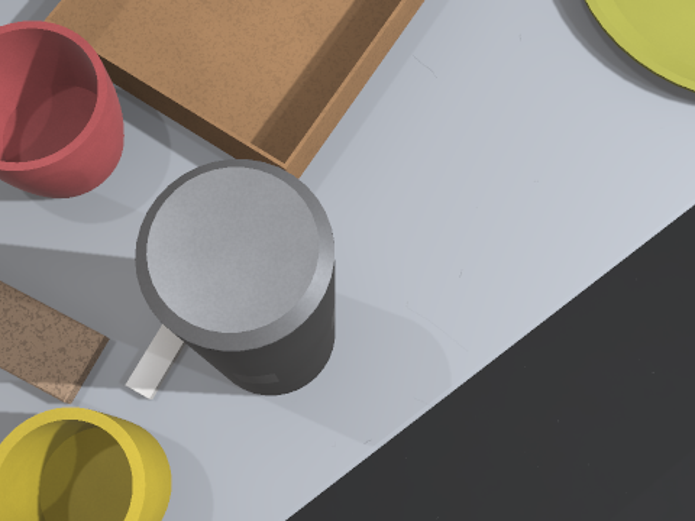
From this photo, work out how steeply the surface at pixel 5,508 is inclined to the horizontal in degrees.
90

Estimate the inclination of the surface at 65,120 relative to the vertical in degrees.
90

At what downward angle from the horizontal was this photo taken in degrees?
75

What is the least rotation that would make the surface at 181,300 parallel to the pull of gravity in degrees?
90

